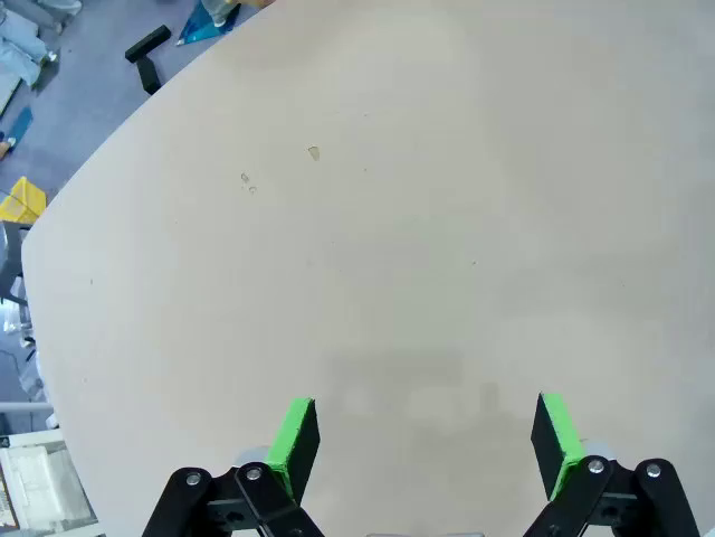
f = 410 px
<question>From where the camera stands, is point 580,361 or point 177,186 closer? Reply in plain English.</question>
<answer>point 580,361</answer>
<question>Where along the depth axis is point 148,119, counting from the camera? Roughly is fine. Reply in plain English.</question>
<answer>Looks like 34 cm.</answer>
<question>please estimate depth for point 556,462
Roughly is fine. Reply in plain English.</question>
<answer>Somewhere near 10 cm.</answer>
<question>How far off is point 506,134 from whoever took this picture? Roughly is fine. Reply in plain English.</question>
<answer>Roughly 25 cm.</answer>
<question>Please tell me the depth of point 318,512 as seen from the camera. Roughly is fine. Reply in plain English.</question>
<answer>I'd estimate 24 cm.</answer>
